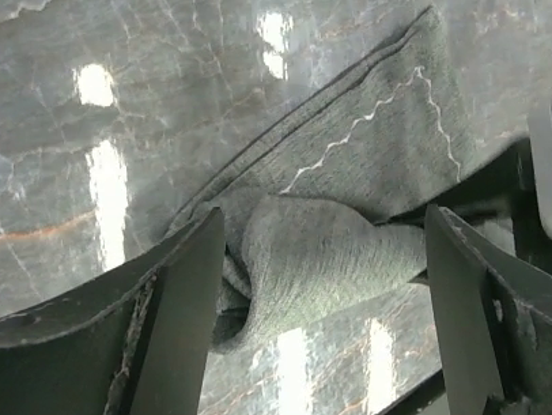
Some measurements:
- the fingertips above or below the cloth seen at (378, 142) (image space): below
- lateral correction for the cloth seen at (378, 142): right
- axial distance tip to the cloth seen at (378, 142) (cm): 12
